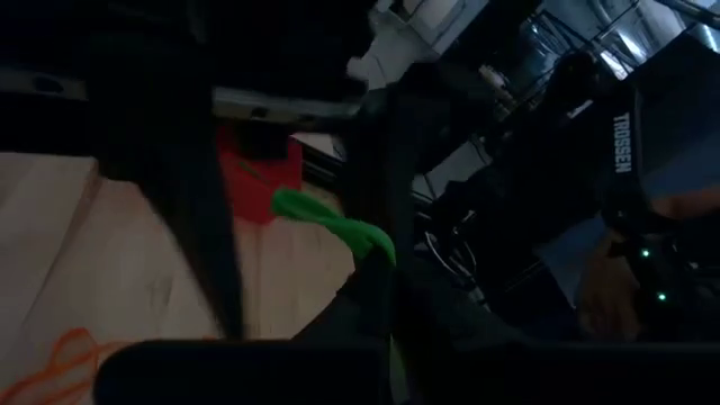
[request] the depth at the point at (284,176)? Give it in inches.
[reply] Depth: 18.5 in.
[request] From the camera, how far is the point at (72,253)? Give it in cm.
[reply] 30.8 cm from the camera.
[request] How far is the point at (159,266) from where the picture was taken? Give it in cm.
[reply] The depth is 34.9 cm.
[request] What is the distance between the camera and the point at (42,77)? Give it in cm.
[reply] Around 10.2 cm.
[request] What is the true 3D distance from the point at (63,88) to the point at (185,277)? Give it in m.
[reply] Straight line: 0.289 m.
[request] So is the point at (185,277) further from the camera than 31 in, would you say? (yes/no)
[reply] no
